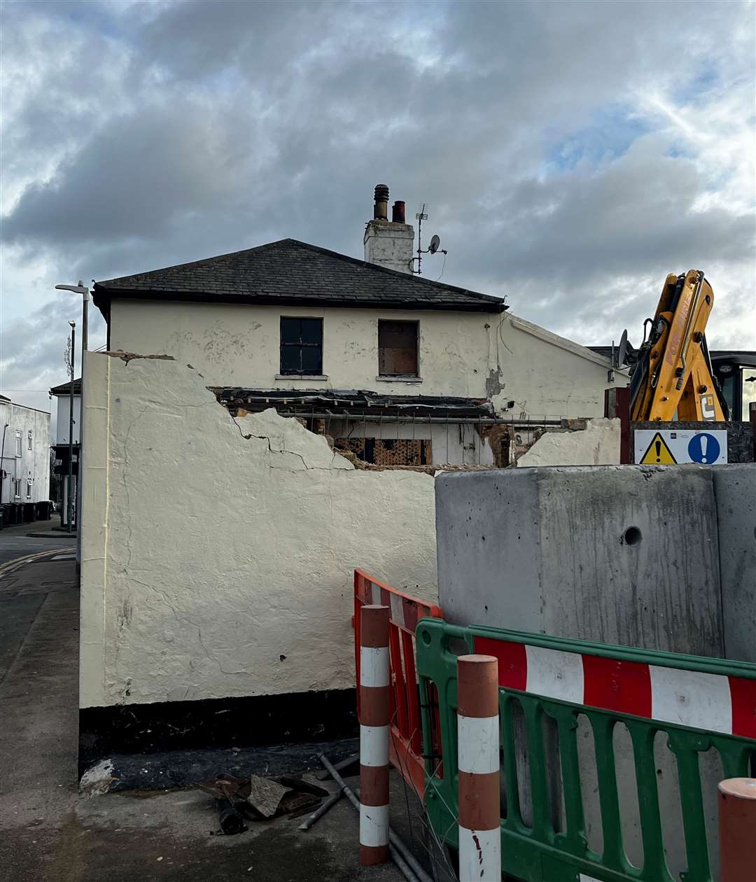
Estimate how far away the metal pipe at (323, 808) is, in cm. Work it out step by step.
Edges: (299, 831), (342, 790)
Actual size ~ 32.7 cm
Size in pixels = sqrt((342 - 299)**2 + (831 - 790)**2) = 59 px
Focal length ~ 750 px
Depth = focal length * actual size / size in pixels = 750 * 32.7 / 59 = 415.7 cm
